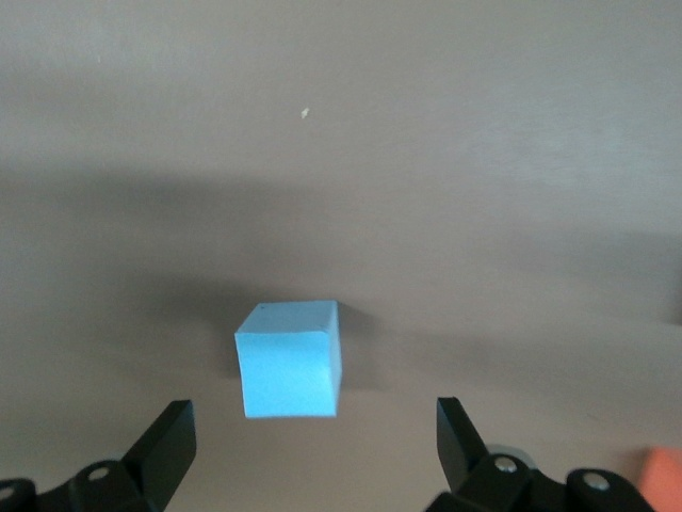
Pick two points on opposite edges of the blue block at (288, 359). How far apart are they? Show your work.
Actual size ~ 7.9 cm
Endpoints: (286, 302), (291, 416)
Apparent size = sqrt((291 - 286)**2 + (416 - 302)**2) = 114 px
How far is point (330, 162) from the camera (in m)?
0.284
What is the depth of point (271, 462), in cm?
33.9
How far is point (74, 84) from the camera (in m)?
0.280
